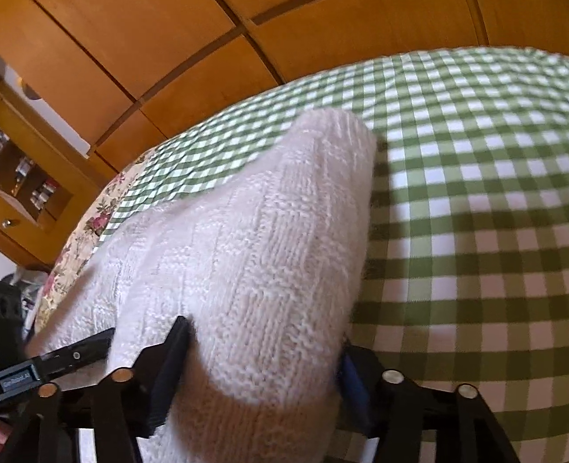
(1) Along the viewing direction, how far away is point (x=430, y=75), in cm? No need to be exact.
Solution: roughly 25 centimeters
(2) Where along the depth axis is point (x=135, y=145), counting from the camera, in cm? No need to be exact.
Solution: roughly 74 centimeters
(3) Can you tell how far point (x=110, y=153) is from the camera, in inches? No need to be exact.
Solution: roughly 32 inches
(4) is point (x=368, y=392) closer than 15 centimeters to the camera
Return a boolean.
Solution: true
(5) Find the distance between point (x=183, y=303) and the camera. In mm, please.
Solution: roughly 108 millimeters
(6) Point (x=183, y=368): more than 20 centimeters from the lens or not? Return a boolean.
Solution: false
